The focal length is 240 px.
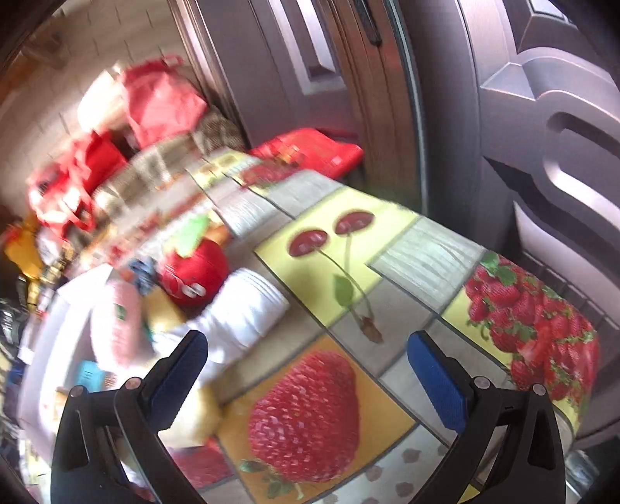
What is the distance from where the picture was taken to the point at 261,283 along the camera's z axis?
0.15 metres

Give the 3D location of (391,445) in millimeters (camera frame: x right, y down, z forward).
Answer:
(43, 93, 90)

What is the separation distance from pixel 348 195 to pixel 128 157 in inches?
32.45

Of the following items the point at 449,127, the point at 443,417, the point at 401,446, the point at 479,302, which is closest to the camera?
the point at 443,417

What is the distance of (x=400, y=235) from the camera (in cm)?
18.4

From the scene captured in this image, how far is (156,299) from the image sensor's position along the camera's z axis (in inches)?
6.51

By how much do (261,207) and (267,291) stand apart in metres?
0.17

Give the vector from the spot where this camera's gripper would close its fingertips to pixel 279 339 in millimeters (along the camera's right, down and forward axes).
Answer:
(-20, 15, 28)

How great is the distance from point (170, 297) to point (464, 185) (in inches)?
18.55

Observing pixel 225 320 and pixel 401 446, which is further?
pixel 225 320

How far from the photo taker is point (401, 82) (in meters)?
0.22

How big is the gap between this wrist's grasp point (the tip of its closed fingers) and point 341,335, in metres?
0.03

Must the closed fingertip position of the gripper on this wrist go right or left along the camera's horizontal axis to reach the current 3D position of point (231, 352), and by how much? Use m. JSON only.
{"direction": "left", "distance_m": 0.046}

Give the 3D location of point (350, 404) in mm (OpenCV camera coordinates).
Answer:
(24, 78, 114)

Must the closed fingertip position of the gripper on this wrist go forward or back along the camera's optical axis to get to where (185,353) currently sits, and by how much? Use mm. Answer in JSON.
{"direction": "back", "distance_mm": 46}

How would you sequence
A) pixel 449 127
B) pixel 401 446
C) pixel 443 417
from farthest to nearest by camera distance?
pixel 449 127 > pixel 401 446 > pixel 443 417

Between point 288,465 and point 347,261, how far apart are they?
0.489ft

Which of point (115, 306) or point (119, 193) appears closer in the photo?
point (115, 306)

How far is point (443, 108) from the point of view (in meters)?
0.29

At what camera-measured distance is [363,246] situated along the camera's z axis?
0.19 metres

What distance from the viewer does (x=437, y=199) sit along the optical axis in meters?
0.43

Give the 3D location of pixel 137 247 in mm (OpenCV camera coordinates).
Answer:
(-306, -28, 352)

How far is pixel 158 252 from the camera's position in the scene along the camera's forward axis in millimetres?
311

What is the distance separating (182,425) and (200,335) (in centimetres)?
6.8

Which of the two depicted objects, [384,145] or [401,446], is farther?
[384,145]

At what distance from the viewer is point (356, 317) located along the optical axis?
15.1cm

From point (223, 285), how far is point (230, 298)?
0.198 ft
